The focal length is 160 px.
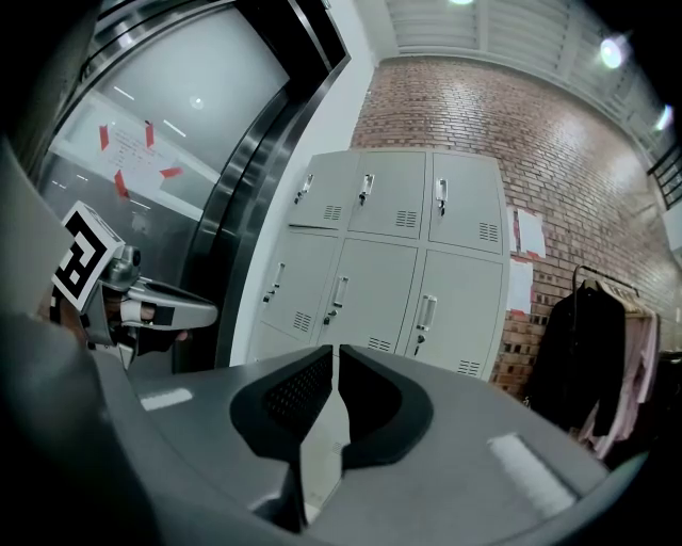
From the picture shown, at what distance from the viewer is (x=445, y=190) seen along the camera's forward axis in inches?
19.70

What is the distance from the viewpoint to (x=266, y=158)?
0.608 meters

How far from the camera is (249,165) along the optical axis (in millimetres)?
644

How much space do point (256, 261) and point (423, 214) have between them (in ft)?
2.227

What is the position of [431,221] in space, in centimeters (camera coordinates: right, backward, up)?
(30.8, -49.9, 16.1)

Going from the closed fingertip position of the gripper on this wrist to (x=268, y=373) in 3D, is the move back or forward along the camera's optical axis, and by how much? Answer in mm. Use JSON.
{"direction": "back", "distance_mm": 37}

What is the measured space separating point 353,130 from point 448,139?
864 millimetres

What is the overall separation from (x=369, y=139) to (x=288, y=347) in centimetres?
168.3

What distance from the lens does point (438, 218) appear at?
49.2 cm

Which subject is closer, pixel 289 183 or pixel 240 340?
pixel 240 340

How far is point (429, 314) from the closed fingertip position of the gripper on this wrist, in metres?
0.439

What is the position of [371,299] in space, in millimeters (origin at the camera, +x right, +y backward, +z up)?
(97, -511, -101)

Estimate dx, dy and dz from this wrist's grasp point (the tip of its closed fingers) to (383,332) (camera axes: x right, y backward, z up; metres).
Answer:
(0.137, -0.367, -0.147)

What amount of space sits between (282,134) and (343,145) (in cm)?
69.7

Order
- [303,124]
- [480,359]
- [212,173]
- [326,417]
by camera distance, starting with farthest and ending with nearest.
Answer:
[303,124] > [212,173] > [326,417] > [480,359]

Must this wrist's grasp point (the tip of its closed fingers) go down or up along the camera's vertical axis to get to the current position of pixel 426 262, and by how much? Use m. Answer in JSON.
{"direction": "up", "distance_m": 0.069}

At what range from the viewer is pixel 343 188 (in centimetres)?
65.1

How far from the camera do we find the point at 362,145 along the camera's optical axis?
1226 mm

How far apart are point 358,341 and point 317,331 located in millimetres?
154

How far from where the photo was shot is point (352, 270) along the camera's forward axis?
0.557 meters

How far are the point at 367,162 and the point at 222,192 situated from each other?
66.4 centimetres

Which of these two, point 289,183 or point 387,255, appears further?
point 289,183

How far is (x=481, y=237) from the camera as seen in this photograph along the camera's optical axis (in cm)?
42.8

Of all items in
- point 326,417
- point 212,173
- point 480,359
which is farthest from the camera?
point 212,173

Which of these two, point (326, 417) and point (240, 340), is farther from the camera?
point (240, 340)

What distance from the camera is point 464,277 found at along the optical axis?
16.76 inches

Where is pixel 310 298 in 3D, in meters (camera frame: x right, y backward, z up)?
(-0.115, -0.588, -0.112)
